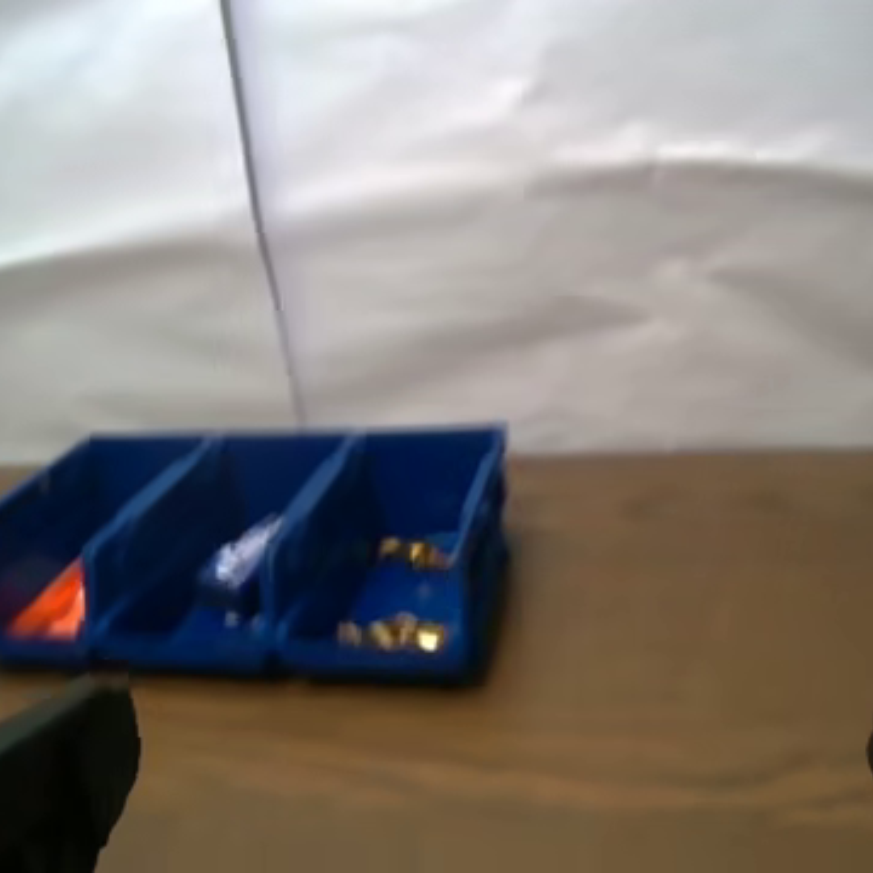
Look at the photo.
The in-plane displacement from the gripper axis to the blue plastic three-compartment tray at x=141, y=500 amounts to 8 inches left and 6 inches down.
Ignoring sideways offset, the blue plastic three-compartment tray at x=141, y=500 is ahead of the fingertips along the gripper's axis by 12 inches.
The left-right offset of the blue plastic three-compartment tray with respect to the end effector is 8 inches left.
